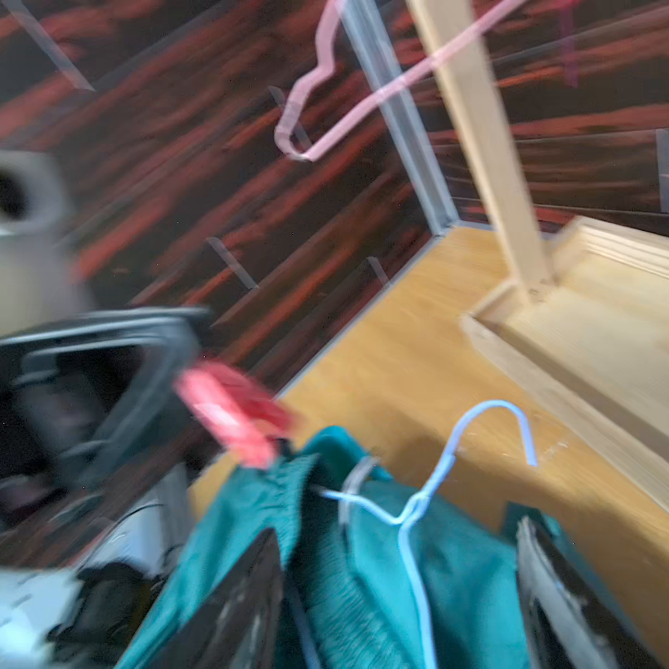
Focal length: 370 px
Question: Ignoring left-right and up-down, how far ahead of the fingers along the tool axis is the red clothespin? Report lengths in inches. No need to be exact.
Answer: 2 in

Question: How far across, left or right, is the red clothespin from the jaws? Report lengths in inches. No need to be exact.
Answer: 2 in to the left

